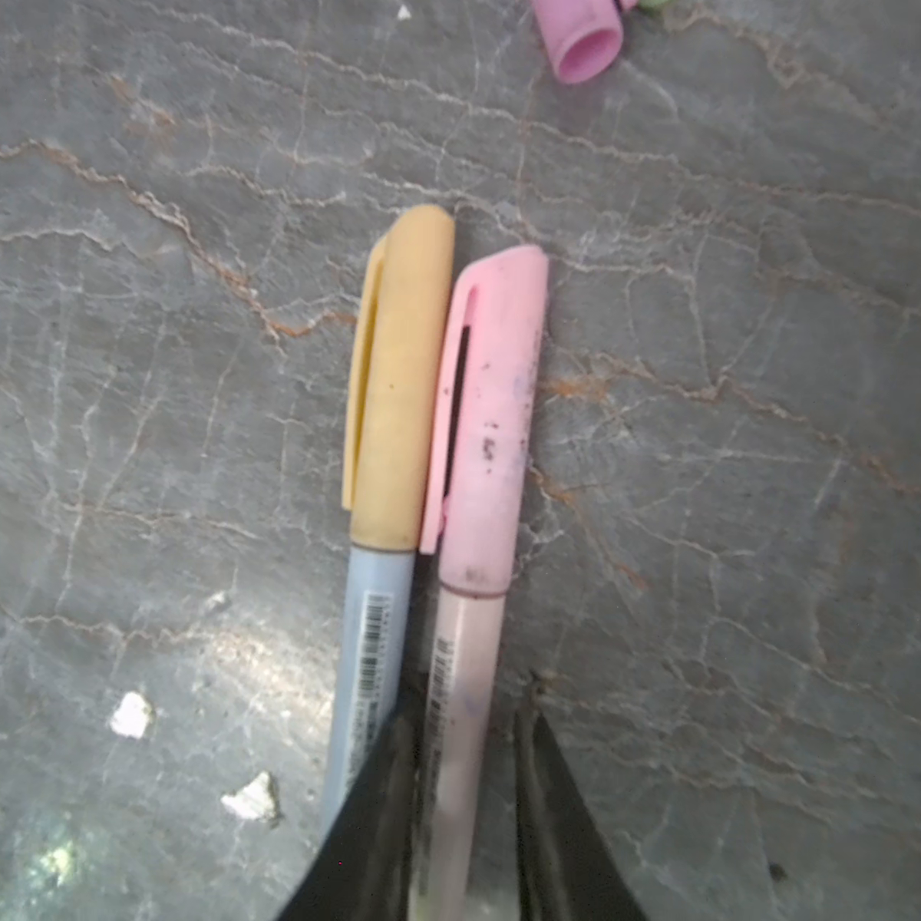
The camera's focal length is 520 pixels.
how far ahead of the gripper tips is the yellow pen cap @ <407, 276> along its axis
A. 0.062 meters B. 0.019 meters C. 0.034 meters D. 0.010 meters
C
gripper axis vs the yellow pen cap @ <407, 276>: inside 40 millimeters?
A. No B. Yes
A
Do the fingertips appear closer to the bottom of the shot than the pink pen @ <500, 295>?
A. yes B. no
A
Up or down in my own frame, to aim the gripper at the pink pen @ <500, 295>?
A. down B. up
B
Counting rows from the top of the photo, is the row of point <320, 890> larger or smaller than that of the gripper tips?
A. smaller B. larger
B
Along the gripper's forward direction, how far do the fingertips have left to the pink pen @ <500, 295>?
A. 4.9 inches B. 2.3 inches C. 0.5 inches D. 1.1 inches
D
